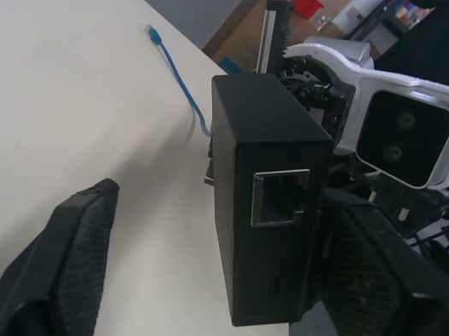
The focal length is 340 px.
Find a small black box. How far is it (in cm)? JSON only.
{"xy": [273, 151], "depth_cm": 7.0}
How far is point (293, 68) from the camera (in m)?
0.17
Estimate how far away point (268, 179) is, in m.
0.07
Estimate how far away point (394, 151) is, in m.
0.16
